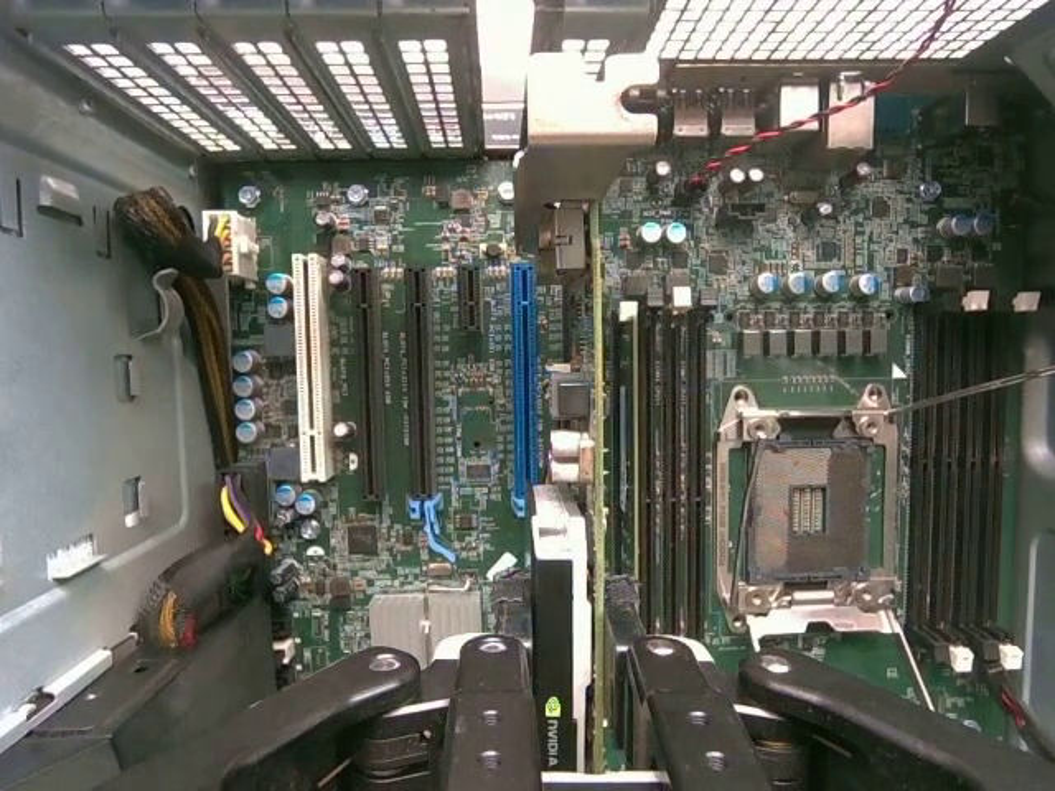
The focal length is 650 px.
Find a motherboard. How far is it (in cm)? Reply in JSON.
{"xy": [782, 304], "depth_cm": 26.1}
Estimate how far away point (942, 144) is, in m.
0.26
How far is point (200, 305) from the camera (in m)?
0.23
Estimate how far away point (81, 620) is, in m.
0.17
